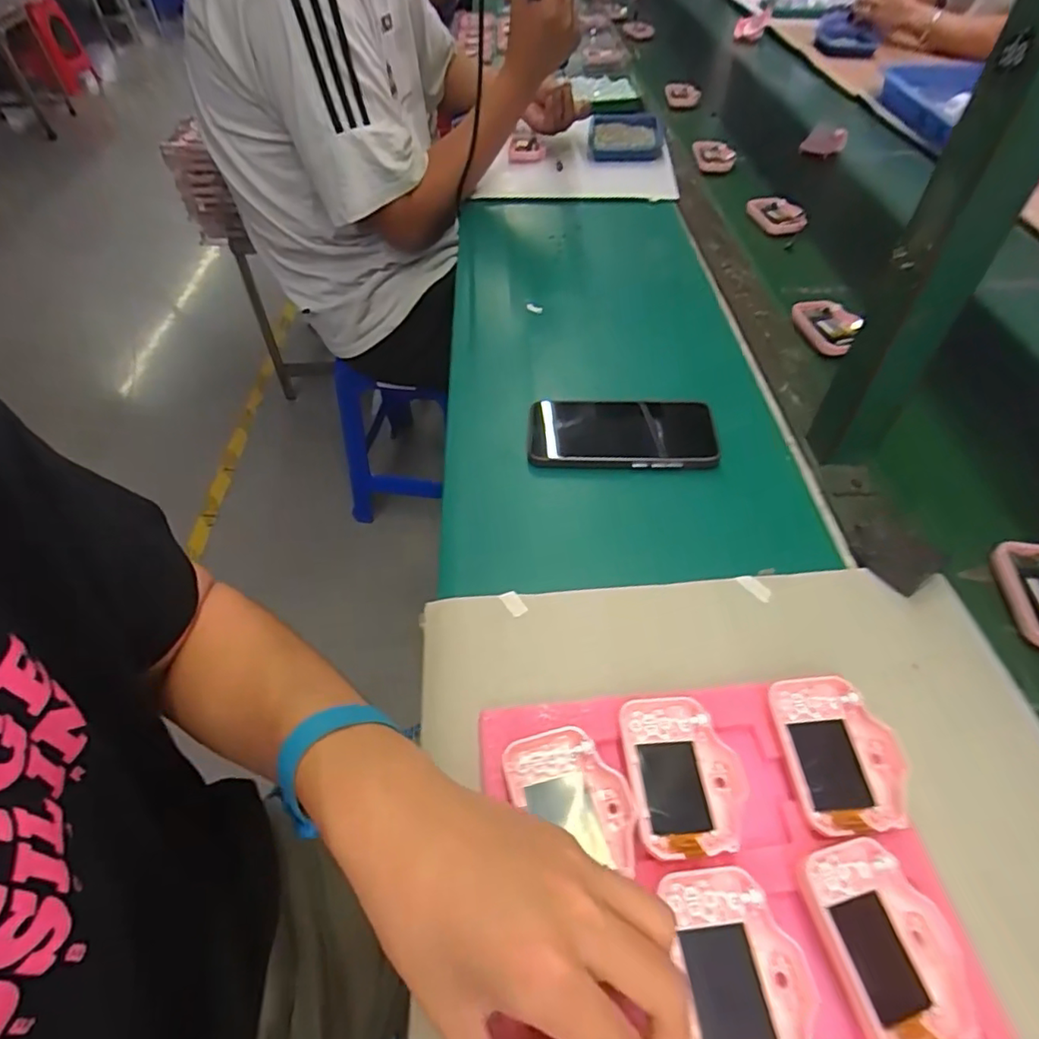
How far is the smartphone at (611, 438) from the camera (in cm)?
53.6
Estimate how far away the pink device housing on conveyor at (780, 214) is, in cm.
82.6
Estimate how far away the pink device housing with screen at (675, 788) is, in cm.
33.7
